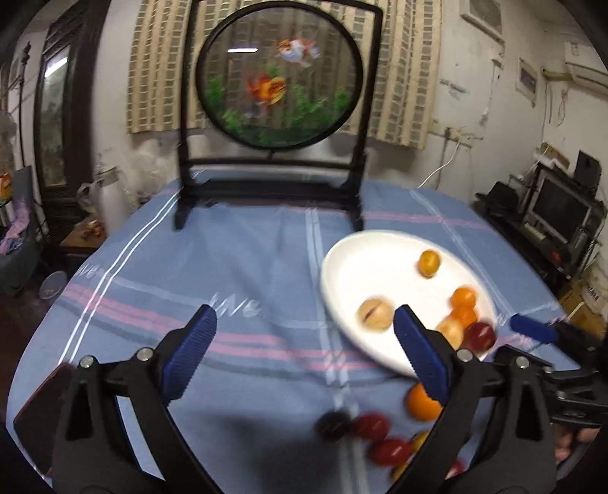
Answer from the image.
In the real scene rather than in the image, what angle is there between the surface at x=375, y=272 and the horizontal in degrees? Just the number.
4
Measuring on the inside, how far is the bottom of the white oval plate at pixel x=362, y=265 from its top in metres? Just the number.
0.030
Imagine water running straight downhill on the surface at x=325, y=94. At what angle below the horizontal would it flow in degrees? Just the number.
89
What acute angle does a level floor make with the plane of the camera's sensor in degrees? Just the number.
54
